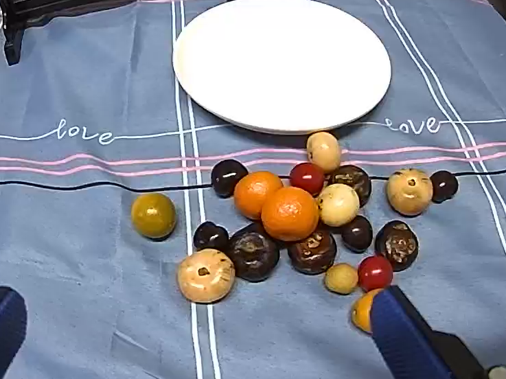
(1) how wide would u say the smooth orange round fruit at 290,211 is
Solution: 4.6 cm.
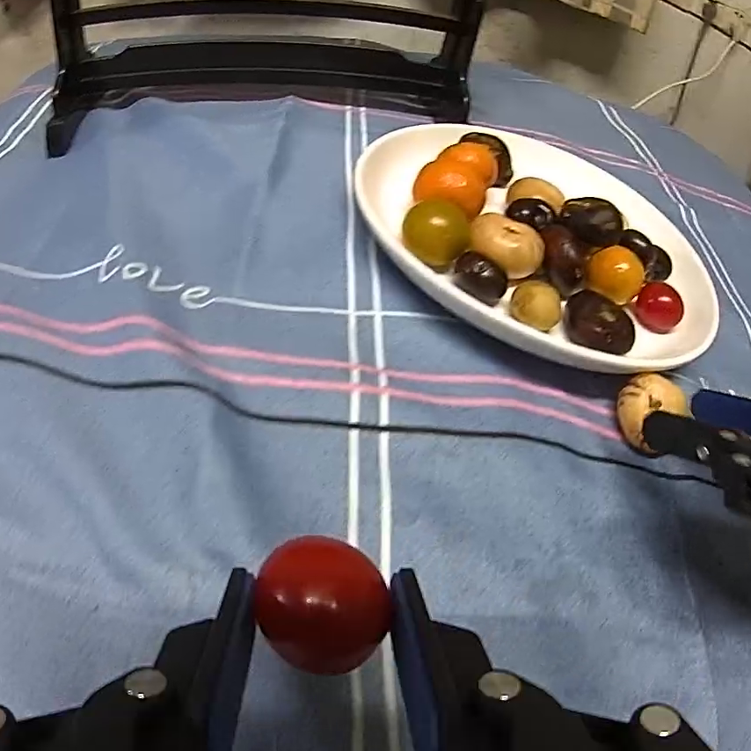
(2) how wide would u say the red cherry tomato at 322,599 is
Solution: 3.1 cm.
